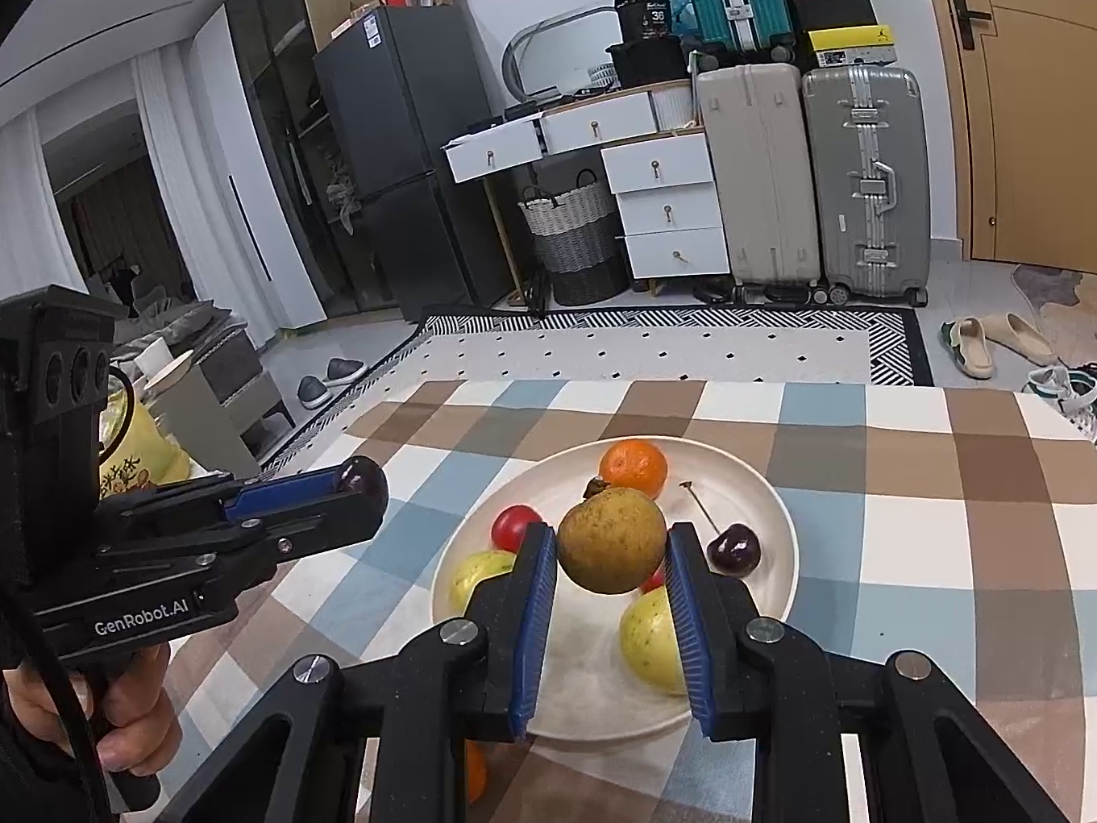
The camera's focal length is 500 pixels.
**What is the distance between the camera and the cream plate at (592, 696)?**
approximately 209 millimeters

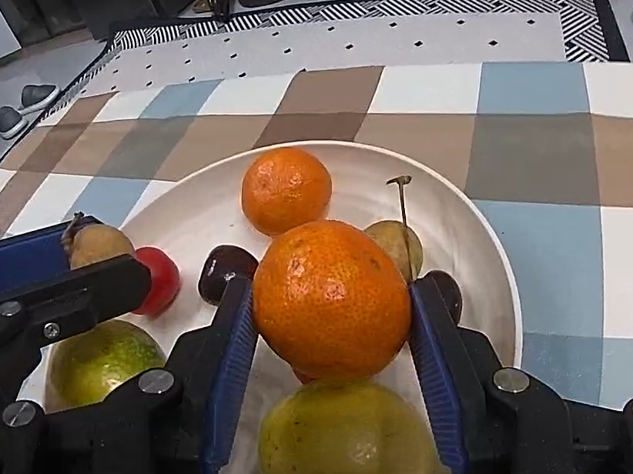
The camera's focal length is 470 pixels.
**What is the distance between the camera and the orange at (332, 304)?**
approximately 100 millimeters

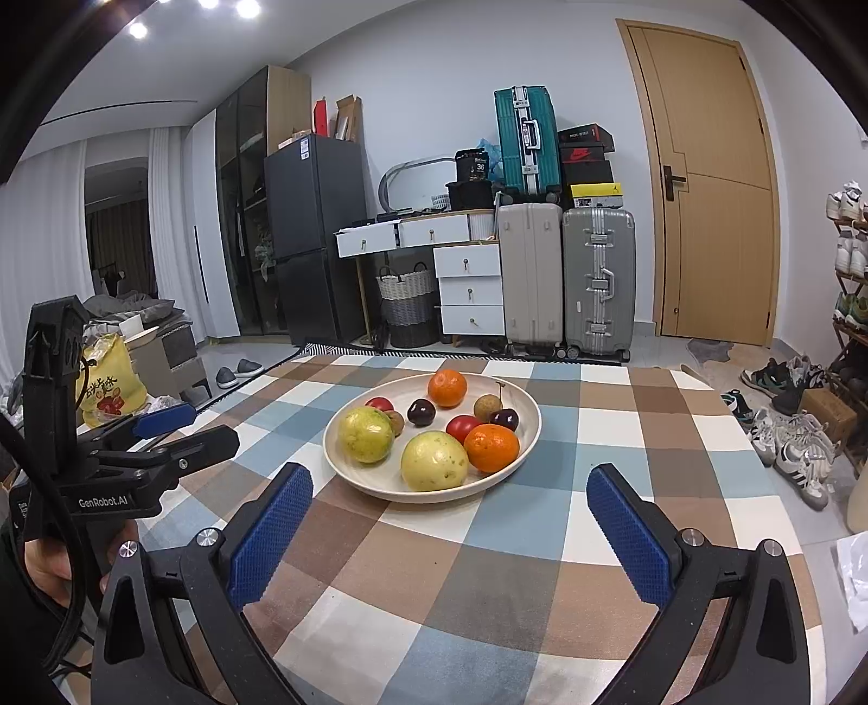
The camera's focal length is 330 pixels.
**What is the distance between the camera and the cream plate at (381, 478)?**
approximately 263 millimeters

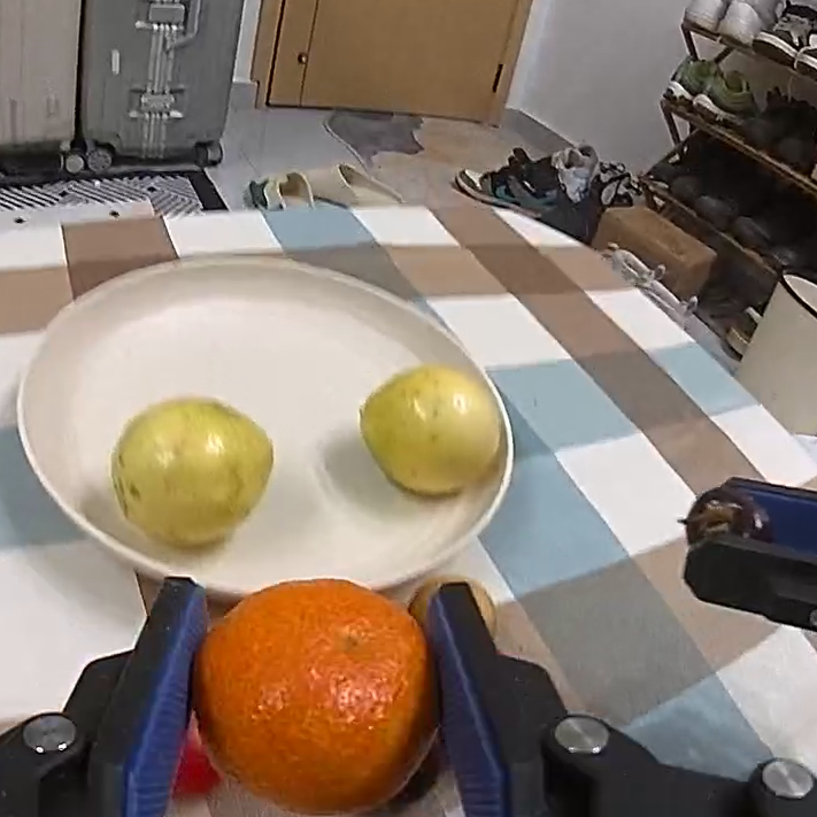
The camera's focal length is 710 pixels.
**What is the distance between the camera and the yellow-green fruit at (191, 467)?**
approximately 212 millimeters

